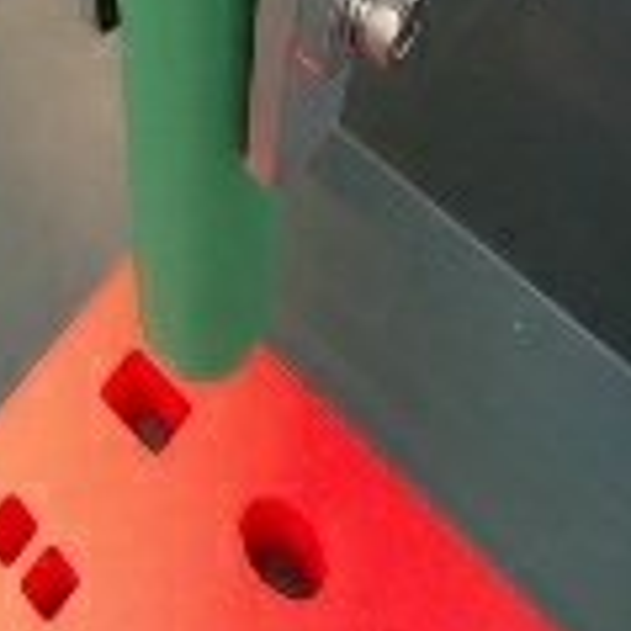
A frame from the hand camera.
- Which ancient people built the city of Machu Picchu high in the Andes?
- Machu Picchu was built by the Inca in the fifteenth century.
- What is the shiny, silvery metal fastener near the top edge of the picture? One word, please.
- Screw
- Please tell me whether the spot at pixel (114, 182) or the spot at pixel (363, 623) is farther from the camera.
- the spot at pixel (114, 182)
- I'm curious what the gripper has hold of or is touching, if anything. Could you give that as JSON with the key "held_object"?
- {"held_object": "green cylindrical peg"}
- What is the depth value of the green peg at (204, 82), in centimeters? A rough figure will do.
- 13 centimeters
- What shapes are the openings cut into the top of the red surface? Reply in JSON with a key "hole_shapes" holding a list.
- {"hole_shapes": ["square", "round"]}
